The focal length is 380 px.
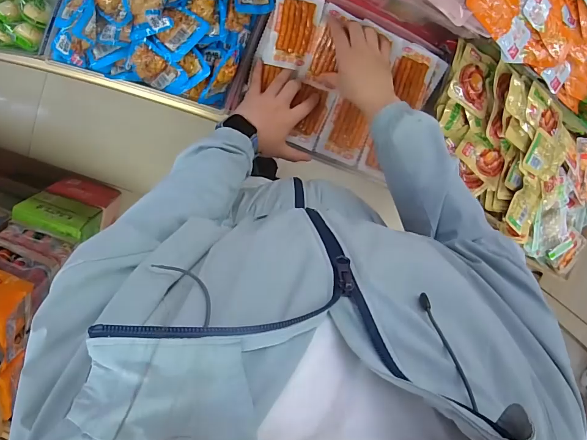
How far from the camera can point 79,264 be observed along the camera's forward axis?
23.7cm

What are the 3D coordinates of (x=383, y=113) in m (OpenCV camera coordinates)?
(0.118, -0.137, 0.468)

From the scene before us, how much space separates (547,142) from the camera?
536 mm

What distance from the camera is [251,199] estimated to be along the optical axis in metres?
0.480

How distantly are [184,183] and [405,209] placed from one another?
0.862ft

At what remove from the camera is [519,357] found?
22.4 cm

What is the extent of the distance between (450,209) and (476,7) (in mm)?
295

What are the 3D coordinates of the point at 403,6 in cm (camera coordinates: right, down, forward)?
(17.9, -32.8, 50.2)

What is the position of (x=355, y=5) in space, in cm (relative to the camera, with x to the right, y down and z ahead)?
(10.9, -33.9, 52.8)

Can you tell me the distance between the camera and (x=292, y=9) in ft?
1.639

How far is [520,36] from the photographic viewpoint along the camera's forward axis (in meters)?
0.448

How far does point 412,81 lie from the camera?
1.867ft

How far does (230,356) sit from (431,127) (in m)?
0.394

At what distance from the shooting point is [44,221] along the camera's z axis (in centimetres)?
92.7

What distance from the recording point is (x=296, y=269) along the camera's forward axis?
0.242 m
